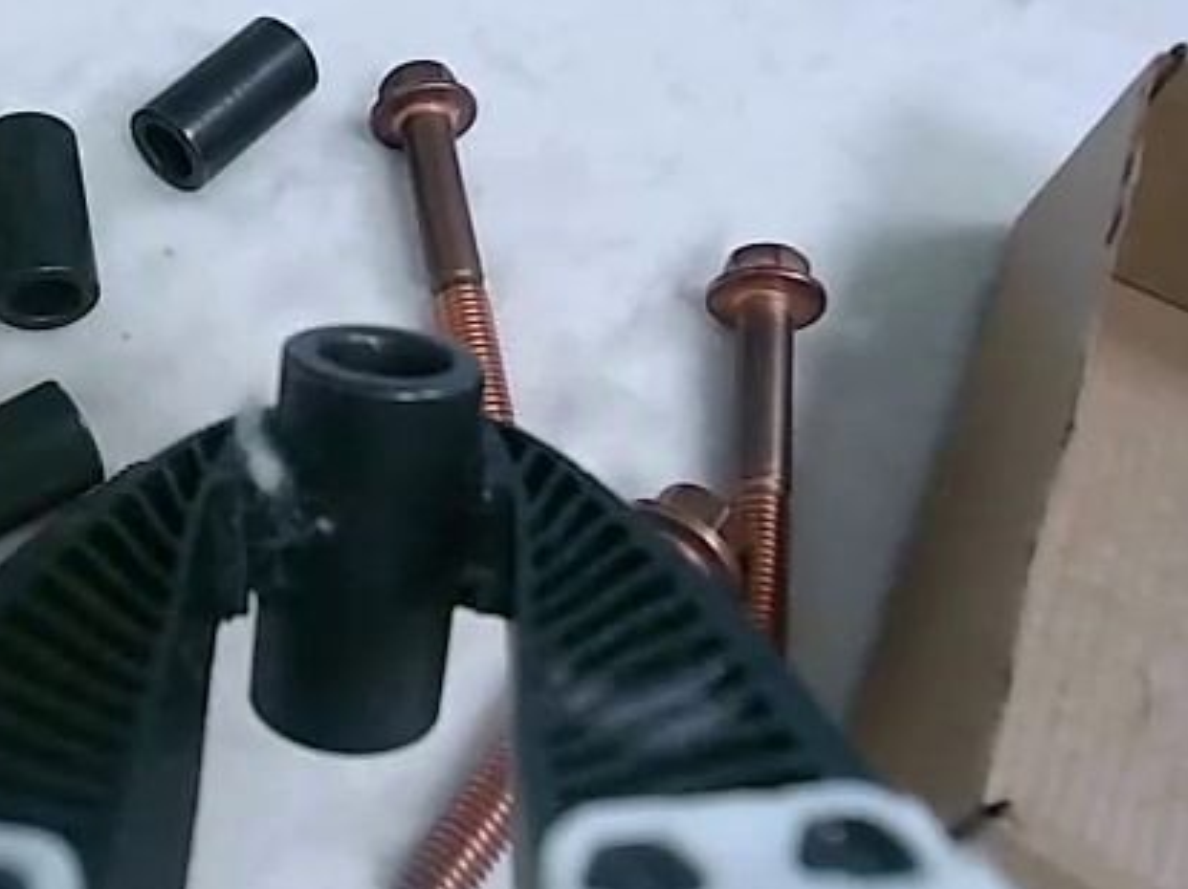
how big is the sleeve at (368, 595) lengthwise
Around 4.2 cm
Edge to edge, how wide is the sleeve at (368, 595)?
Around 2.2 cm
